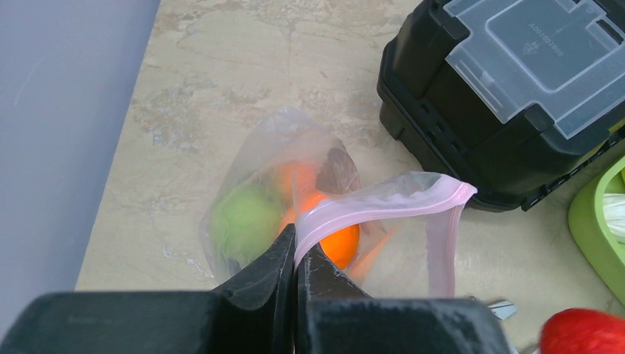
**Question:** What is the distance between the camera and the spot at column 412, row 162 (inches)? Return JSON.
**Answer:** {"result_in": 17.2}

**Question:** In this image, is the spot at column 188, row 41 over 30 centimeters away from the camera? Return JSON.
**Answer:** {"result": true}

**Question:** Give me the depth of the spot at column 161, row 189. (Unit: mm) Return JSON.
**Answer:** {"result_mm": 433}

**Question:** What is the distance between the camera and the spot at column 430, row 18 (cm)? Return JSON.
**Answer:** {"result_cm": 25.6}

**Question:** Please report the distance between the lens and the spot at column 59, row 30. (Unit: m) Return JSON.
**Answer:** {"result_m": 0.366}

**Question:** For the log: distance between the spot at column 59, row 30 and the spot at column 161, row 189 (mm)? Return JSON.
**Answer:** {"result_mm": 217}

